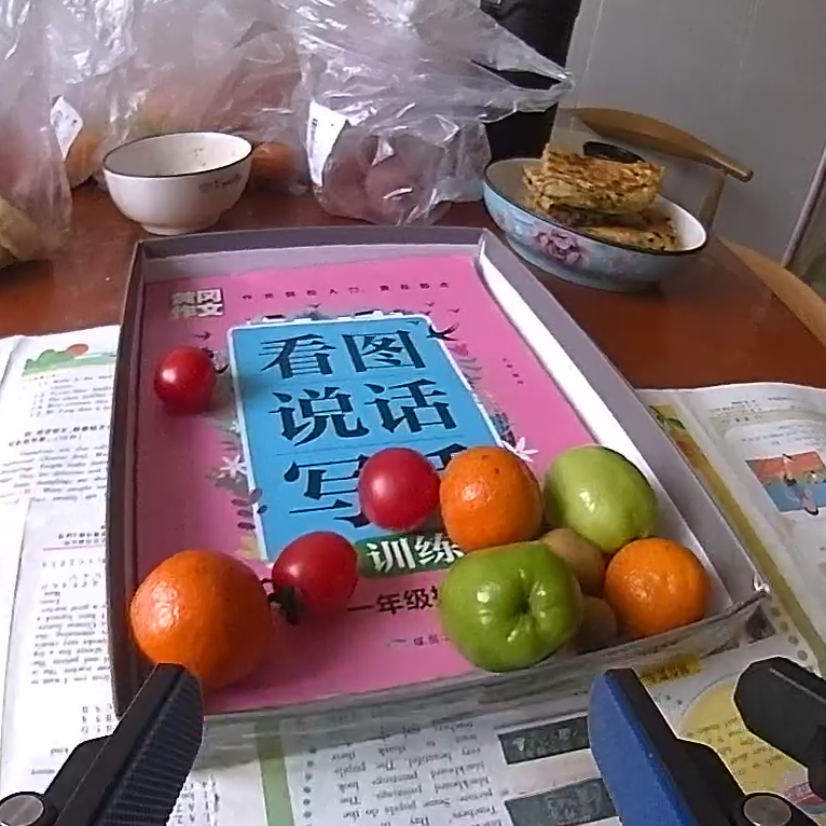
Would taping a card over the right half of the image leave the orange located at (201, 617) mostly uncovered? yes
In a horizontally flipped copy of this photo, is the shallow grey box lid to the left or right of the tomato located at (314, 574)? left
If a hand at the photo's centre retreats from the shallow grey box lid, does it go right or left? left
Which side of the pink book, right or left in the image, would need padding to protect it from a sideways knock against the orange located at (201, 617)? left
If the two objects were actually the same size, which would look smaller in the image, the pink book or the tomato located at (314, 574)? the pink book
